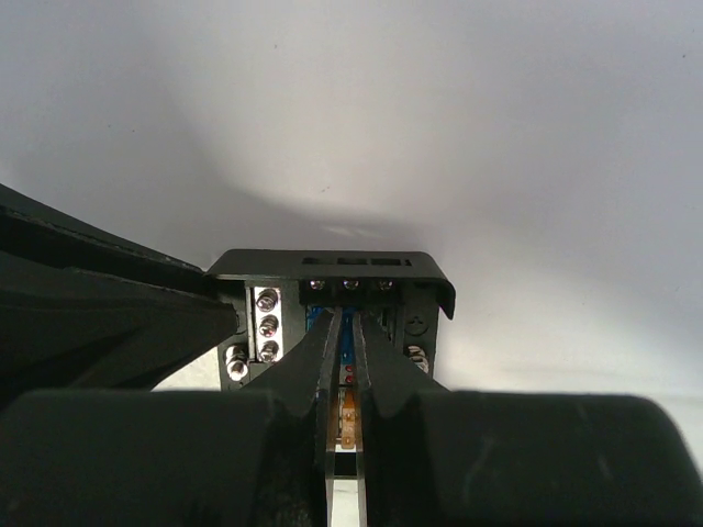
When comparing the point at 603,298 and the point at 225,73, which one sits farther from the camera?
the point at 603,298

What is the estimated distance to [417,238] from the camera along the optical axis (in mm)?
172

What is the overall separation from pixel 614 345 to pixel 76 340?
0.20 meters

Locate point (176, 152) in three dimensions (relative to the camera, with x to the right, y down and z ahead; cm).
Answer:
(-6.7, -4.3, 16.0)

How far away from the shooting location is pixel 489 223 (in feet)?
0.56

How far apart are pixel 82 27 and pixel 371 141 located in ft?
0.35

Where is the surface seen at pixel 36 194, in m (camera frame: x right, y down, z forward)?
(-0.123, -0.028, 0.165)

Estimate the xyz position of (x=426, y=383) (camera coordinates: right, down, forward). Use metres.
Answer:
(0.014, 0.023, 0.084)

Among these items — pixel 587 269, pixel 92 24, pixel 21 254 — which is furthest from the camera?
pixel 587 269

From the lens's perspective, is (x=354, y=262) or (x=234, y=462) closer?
(x=234, y=462)

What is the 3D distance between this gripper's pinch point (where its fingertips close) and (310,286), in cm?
1.5

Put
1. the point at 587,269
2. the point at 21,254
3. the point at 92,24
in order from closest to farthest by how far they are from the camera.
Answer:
the point at 21,254
the point at 92,24
the point at 587,269

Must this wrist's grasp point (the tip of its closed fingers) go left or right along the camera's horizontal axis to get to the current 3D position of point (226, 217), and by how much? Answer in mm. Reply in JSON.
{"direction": "left", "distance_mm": 44}

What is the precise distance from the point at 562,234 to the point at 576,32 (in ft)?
0.24

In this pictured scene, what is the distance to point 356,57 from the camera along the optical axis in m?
0.15

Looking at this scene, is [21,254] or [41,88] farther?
[41,88]

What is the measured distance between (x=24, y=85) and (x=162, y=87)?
0.05 meters

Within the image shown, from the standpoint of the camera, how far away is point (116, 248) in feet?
0.44

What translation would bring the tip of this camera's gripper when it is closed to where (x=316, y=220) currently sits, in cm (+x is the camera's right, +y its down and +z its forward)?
(-0.9, -3.6, 2.0)

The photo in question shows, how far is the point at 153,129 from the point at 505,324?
6.33 inches

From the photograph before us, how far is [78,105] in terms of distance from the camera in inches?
6.07

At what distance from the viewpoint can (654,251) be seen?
0.18 meters

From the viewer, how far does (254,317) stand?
0.15 meters

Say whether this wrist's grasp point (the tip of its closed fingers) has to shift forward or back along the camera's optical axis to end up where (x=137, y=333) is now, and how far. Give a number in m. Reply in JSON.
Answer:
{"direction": "back", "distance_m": 0.038}

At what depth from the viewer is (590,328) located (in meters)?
0.19

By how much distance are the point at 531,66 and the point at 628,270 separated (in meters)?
0.09

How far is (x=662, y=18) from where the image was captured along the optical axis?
0.15 metres
